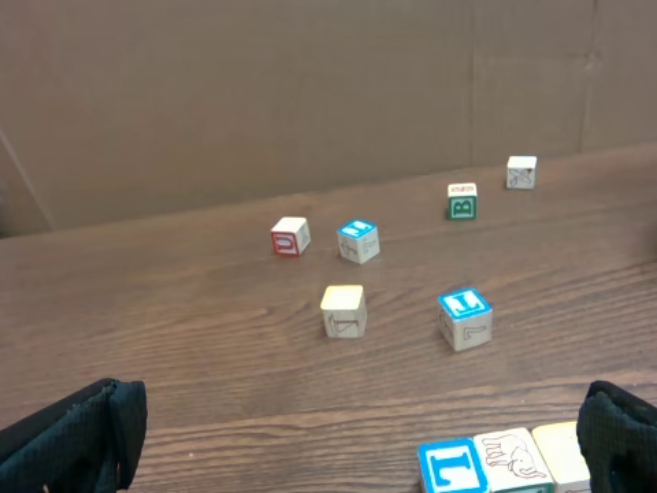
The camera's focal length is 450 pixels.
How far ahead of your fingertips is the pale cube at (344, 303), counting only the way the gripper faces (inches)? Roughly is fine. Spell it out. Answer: Eight inches
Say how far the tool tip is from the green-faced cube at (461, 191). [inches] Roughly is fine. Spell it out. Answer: Sixteen inches
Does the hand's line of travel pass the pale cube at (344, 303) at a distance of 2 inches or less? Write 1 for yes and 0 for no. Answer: 0
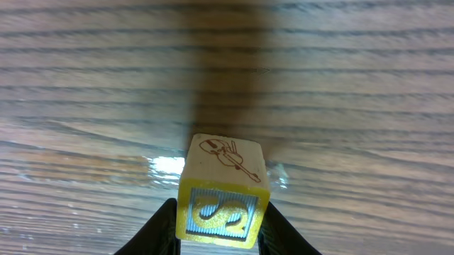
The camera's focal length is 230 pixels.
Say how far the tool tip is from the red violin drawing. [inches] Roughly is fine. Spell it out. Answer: One inch
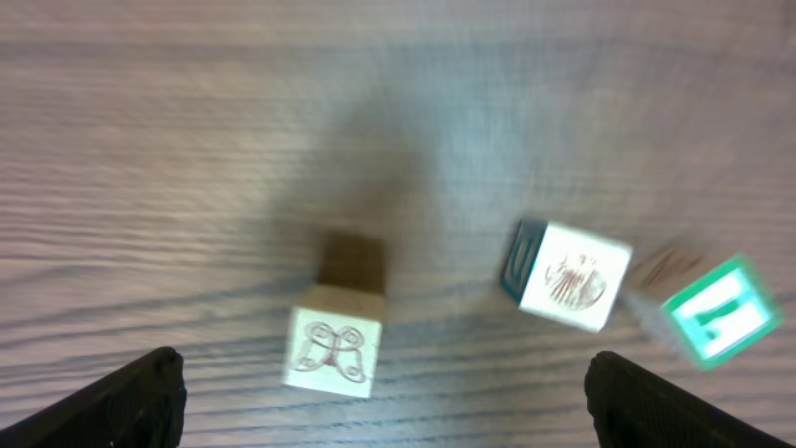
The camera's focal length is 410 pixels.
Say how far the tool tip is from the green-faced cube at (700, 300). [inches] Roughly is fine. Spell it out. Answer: Four inches
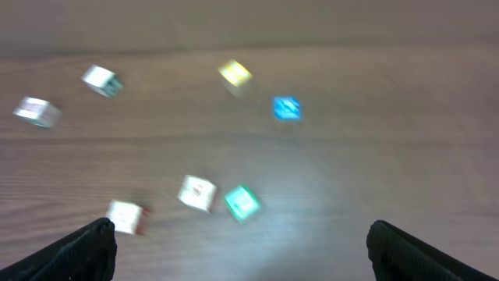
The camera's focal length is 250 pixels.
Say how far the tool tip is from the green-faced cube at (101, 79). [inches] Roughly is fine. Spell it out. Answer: Fourteen inches
